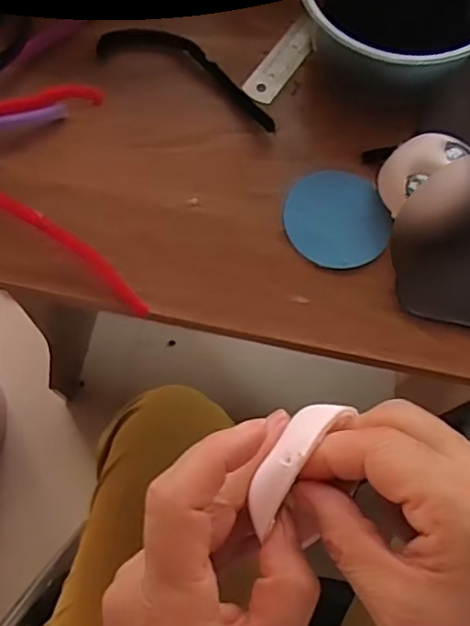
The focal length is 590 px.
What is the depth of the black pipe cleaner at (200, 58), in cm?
33.8
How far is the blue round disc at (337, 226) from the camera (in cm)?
31.7
